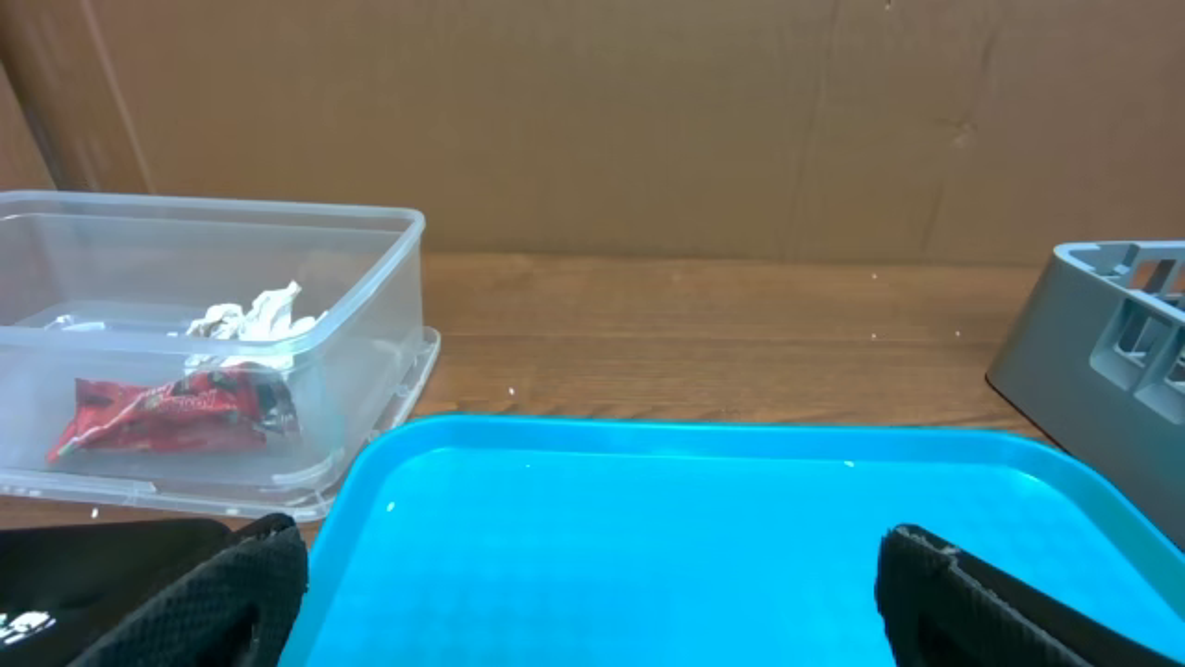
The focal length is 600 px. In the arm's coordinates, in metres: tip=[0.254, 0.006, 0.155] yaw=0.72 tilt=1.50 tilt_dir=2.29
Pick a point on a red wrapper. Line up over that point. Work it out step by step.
Red wrapper: at (212, 414)
Where the gripper would land: below the picture
Error right in the picture ≈ -0.188 m
Error up in the picture ≈ 0.174 m
Picture right, in the arm's axes = (cos(yaw), sin(yaw)) = (cos(0.72), sin(0.72)) = (0.752, 0.659)
Picture up, in the arm's axes = (-sin(yaw), cos(yaw)) = (-0.659, 0.752)
Move = error right × picture right + error up × picture up = -0.188 × (0.752, 0.659) + 0.174 × (-0.659, 0.752) = (-0.256, 0.007) m
Goal = tip + move = (0.254, 0.006) + (-0.256, 0.007) = (-0.002, 0.013) m
Distance to move = √((-0.256)² + 0.007²) = 0.256 m
Lined up before moving (within 0.02 m)? 0.256 ≥ 0.02, so no
